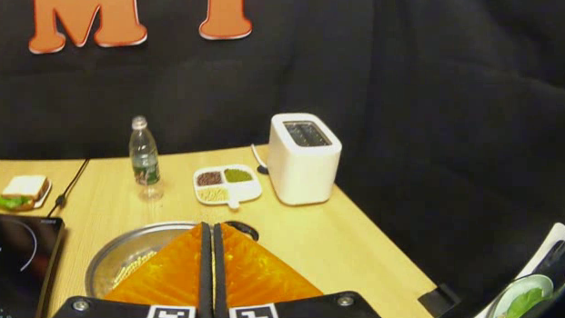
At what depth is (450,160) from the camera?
0.793 m

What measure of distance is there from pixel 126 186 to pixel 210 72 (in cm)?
44.8

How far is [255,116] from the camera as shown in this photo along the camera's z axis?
3.108ft

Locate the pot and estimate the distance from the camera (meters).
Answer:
(134, 255), 0.447 meters

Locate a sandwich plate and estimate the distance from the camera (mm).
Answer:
(22,192), 471 mm

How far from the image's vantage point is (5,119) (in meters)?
0.603

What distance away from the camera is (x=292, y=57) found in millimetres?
894

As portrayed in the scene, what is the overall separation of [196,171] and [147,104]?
0.907 ft

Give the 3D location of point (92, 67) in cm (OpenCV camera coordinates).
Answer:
(-53.3, -27.9, 65.5)

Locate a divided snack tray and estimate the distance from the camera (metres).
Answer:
(226, 186), 0.681 metres

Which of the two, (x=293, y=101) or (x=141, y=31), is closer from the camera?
(x=141, y=31)

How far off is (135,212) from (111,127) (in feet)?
1.213

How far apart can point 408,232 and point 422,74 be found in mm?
599

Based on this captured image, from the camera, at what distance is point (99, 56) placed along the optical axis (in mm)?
648

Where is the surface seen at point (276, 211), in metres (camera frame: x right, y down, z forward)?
(-0.010, 0.131, 0.639)

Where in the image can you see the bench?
(352, 260)

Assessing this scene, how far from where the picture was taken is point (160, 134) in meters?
0.844

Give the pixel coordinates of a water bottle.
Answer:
(144,154)

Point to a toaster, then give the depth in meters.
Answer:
(302, 158), 0.588 meters

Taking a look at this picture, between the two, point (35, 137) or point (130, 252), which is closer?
point (130, 252)

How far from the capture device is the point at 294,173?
0.609m

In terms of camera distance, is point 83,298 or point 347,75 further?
point 347,75

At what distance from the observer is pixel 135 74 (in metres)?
0.721
